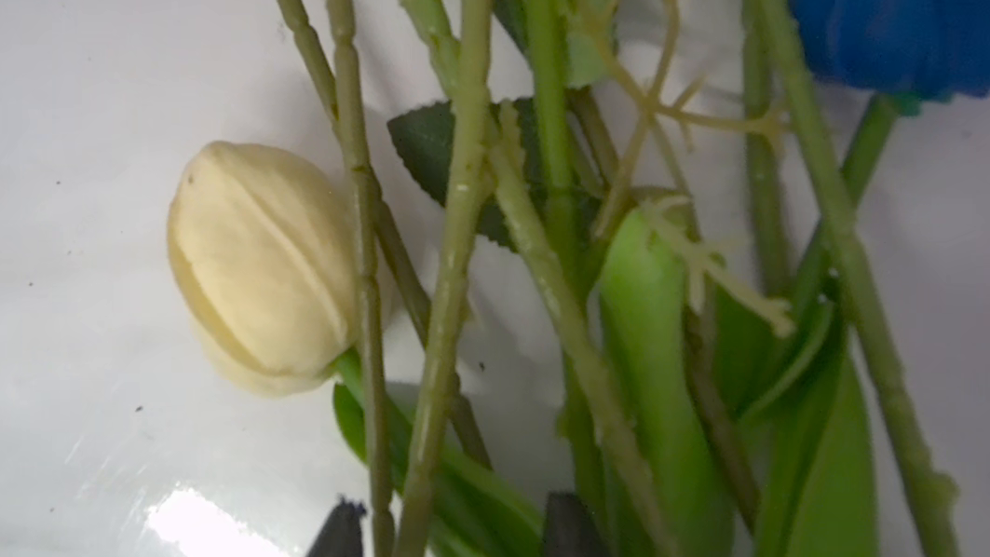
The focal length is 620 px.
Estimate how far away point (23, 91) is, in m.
0.15
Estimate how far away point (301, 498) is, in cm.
12.5
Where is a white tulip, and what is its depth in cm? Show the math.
Position in the image: (261, 218)
Endpoints: (173, 271), (354, 265)
Span in pixels = sqrt((354 - 173)**2 + (271 - 265)**2) = 181 px
True span ~ 3.1 cm
Depth = focal length * true span / span in pixels = 620 * 3.1 / 181 = 10.6 cm
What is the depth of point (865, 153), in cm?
10.1
